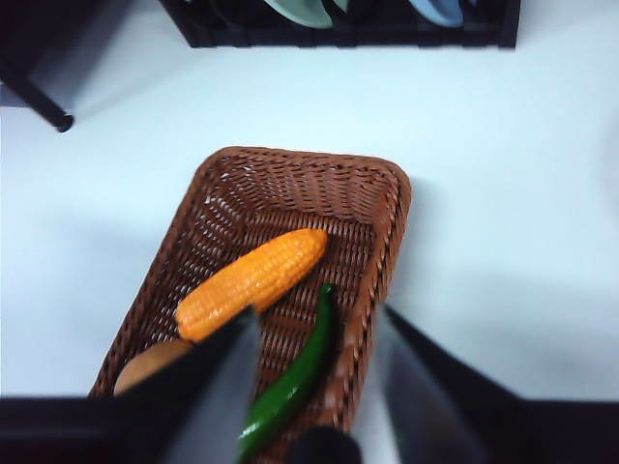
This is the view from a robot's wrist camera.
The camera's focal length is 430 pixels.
the corn seen at <253, 280>, width
Answer in centimetres. A rough figure will do.
Answer: About 4 centimetres
Please, the length of the corn seen at <253, 280>? Answer in centimetres. A rough figure will do.
Answer: About 13 centimetres
What's the camera depth reading for the corn seen at <253, 280>? Answer in centimetres. A rough figure will do.
Answer: About 33 centimetres
What is the Euclidean distance between the corn seen at <253, 280> and the basket seen at <291, 185>? Answer in centimetres. A rough figure will do.
Answer: About 10 centimetres
